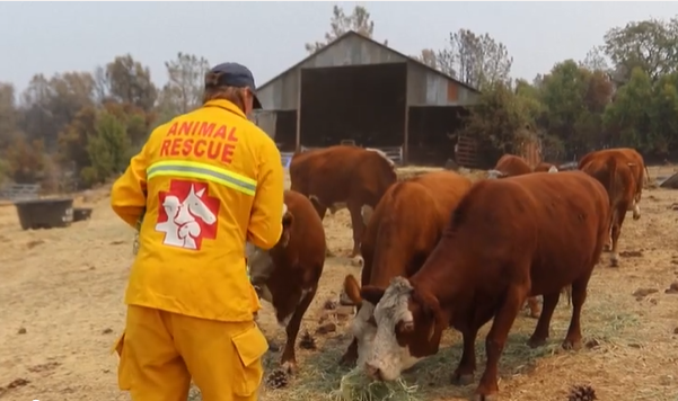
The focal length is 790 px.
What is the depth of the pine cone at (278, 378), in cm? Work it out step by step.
Endpoints: (267, 378), (288, 378)
Physical span ≈ 17.3 cm
Apparent span = 288 - 267 = 21 px
Distance from the camera = focal length * physical span / apparent span = 790 * 17.3 / 21 = 650.8 cm
